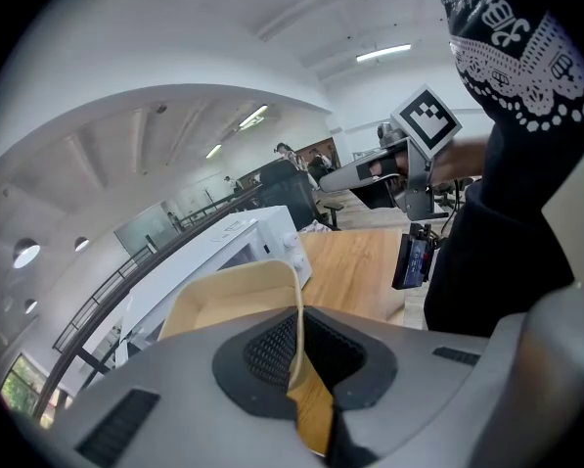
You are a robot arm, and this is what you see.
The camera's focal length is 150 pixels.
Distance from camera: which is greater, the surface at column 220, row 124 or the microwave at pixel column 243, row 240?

the surface at column 220, row 124

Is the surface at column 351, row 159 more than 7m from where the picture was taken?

no

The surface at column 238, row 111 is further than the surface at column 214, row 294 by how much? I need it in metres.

approximately 3.4m

